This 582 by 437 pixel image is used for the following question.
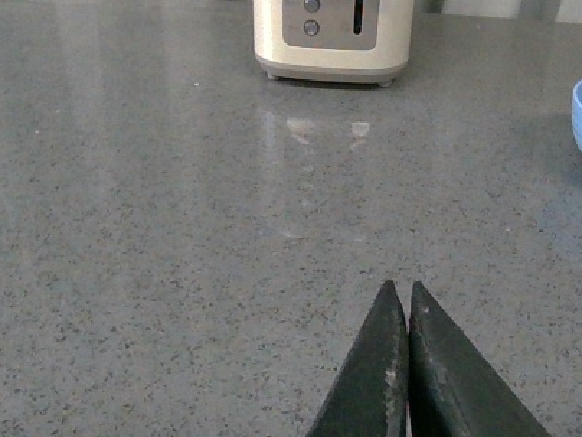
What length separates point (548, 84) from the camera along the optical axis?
560 mm

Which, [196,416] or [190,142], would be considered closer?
[196,416]

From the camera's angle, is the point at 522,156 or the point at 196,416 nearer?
the point at 196,416

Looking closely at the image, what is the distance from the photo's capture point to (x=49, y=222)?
0.374 metres

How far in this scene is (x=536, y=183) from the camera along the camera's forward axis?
1.326 ft

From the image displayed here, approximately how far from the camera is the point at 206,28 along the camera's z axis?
69.6 cm

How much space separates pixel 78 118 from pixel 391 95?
0.907 feet

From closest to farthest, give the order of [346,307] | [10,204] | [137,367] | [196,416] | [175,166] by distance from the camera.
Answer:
[196,416] → [137,367] → [346,307] → [10,204] → [175,166]

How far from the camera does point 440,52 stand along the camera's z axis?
24.97 inches

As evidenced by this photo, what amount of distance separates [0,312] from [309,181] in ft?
0.669

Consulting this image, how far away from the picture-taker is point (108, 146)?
455 millimetres

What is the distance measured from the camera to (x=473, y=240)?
13.89 inches

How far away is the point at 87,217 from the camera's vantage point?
0.377 meters

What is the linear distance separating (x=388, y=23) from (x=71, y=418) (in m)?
0.386

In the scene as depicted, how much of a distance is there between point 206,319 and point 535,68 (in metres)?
0.479

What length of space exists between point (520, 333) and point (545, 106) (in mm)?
302

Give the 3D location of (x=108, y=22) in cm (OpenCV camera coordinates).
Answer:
(-22.4, -24.2, 71.4)

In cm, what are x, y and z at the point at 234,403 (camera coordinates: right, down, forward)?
(-2.5, 8.1, 26.3)

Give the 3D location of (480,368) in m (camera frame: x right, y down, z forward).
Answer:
(0.025, 0.020, 0.076)

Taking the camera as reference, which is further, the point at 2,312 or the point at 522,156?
the point at 522,156

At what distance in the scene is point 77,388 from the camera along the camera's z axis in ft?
0.889

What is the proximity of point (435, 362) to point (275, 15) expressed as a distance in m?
0.464

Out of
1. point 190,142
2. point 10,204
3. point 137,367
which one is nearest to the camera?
point 137,367
